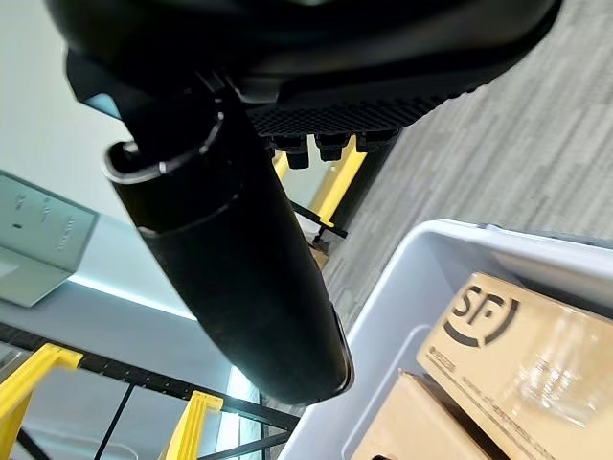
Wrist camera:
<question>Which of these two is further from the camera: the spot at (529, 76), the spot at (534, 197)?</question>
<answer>The spot at (529, 76).</answer>
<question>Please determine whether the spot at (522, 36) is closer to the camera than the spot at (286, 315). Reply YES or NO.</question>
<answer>YES.</answer>
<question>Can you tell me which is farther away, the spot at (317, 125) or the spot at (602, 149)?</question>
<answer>The spot at (602, 149).</answer>
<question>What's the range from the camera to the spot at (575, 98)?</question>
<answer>93.8 centimeters.</answer>
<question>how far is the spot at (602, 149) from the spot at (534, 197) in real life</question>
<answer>19.9 centimeters.</answer>
